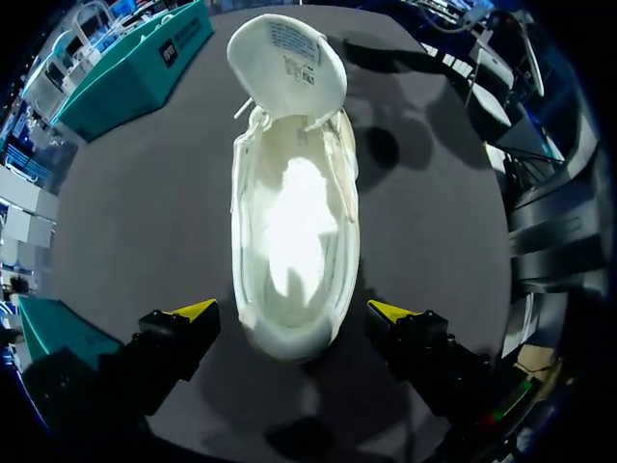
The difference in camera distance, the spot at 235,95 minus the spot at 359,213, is four centimetres.
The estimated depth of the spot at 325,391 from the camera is seventeen centimetres.
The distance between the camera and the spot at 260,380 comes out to eighteen centimetres.
